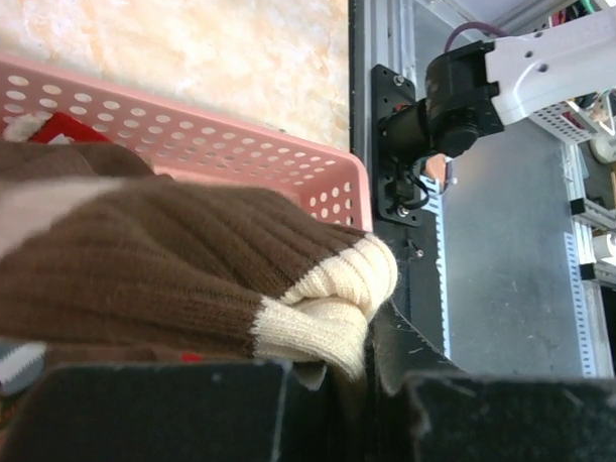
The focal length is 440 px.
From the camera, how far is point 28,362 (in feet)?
0.68

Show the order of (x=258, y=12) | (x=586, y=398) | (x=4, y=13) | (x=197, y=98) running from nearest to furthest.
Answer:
1. (x=586, y=398)
2. (x=4, y=13)
3. (x=197, y=98)
4. (x=258, y=12)

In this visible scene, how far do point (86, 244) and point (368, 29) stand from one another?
50.9cm

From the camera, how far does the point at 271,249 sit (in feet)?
0.36

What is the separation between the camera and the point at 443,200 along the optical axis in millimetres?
552

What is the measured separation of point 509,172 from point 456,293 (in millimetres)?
261

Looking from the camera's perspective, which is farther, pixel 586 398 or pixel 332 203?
pixel 332 203

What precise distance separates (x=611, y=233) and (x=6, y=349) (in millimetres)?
974

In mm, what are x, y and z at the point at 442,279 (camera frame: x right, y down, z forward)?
(162, 59, 512)

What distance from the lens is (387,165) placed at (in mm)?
488

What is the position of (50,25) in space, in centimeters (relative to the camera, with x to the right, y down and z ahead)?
(-18.5, -14.9, 33.4)

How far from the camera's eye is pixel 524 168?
2.293 feet

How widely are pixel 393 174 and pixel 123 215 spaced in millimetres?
394

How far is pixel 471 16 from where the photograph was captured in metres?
0.71

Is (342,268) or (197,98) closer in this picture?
(342,268)

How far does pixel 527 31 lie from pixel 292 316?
81.8cm

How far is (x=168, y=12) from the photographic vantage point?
392 mm

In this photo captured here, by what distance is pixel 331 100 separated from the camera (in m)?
0.48

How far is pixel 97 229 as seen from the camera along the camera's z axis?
131mm

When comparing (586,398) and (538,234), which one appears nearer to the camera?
(586,398)

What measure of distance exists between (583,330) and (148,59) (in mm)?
745

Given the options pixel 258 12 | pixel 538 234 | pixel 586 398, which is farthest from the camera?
pixel 538 234

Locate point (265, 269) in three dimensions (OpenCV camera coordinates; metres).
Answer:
(-0.010, 0.009, 0.106)
